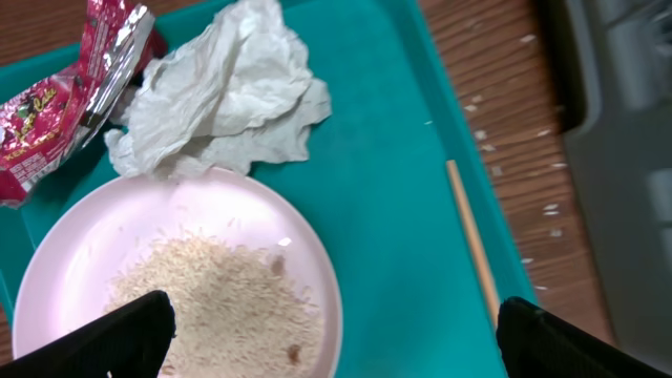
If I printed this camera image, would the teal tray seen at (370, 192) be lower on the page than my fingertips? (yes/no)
No.
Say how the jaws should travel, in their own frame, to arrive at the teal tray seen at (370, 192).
Right by 0.9 inches; down by 1.3 inches; forward by 5.5 inches.
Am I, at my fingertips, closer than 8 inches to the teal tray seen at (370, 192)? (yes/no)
Yes.
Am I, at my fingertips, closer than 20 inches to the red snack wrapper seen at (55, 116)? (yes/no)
Yes.
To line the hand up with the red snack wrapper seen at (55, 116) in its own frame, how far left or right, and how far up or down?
Left by 6.5 inches; up by 1.0 inches.
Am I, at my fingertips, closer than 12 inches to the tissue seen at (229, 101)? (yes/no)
Yes.
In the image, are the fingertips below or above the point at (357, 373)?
Above.
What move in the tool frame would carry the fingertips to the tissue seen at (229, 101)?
Left by 2.5 inches; up by 1.2 inches; forward by 5.3 inches.
